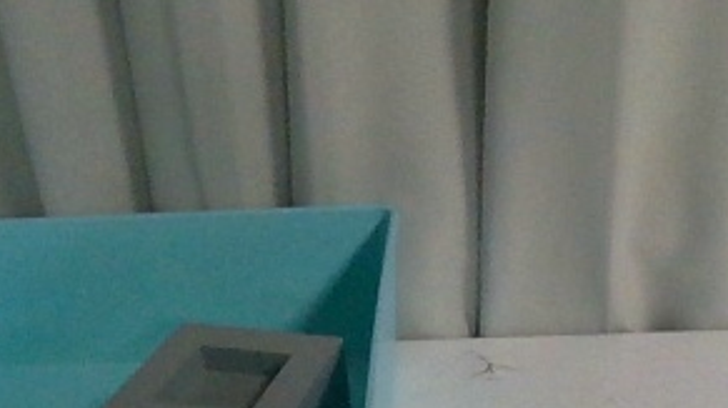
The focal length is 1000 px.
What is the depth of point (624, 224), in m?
0.611
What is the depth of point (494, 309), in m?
0.649
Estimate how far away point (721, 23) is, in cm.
55.3
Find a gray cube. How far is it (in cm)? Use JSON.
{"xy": [213, 381], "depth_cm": 48.9}
